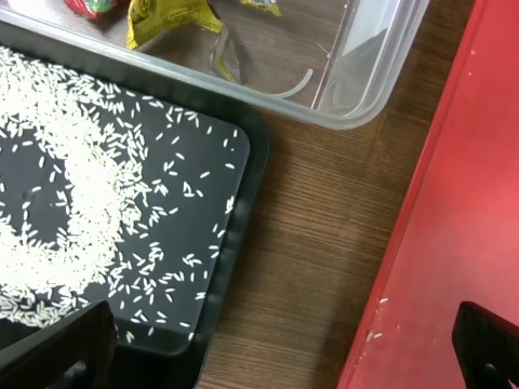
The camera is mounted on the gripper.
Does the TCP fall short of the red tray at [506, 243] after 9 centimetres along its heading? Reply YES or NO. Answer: YES
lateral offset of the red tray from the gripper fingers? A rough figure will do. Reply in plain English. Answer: 17 centimetres right, roughly.
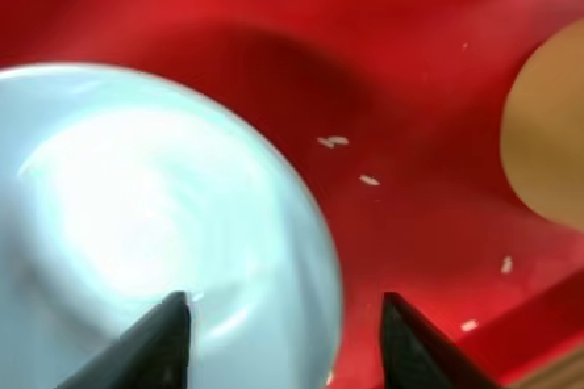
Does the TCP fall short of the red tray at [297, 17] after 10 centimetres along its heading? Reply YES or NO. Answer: NO
